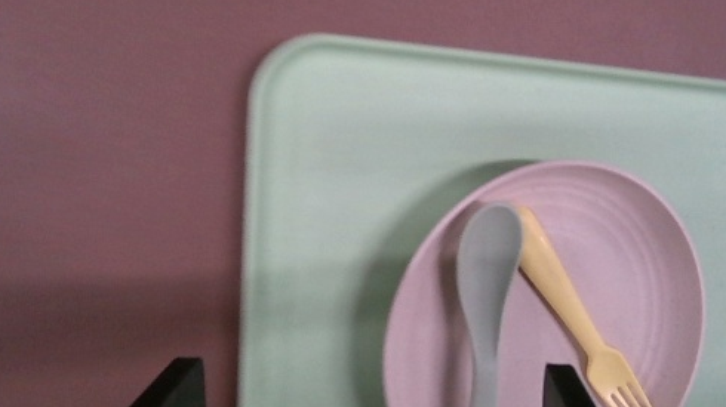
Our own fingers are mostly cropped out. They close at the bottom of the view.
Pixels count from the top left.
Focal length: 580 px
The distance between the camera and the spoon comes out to 0.287 m.
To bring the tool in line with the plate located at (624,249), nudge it right.
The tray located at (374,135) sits 0.147 m from the gripper's fingertips.
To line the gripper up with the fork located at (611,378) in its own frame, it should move 0.124 m to the right and 0.066 m down.
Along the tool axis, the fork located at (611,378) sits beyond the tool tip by 0.157 m.
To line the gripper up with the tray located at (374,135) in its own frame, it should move 0.008 m to the left and 0.072 m up.
